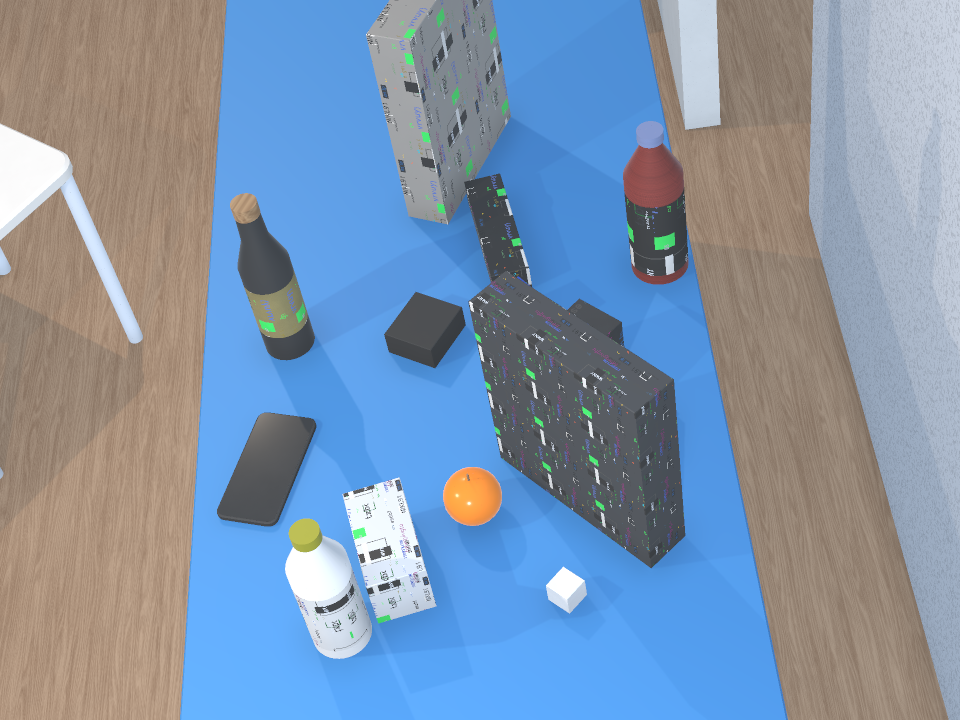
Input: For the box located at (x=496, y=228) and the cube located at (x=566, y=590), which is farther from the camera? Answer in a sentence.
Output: It would be the box.
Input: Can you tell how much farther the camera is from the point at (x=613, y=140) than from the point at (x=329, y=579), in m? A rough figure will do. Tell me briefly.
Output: Estimated 0.5 metres.
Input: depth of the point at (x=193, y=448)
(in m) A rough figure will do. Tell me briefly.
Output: Roughly 3.0 metres.
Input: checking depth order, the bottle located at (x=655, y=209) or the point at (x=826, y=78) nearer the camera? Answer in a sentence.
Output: The bottle located at (x=655, y=209) sits closer.
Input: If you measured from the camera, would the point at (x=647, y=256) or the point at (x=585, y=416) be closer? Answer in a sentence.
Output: It looks like the point at (x=585, y=416) is nearer.
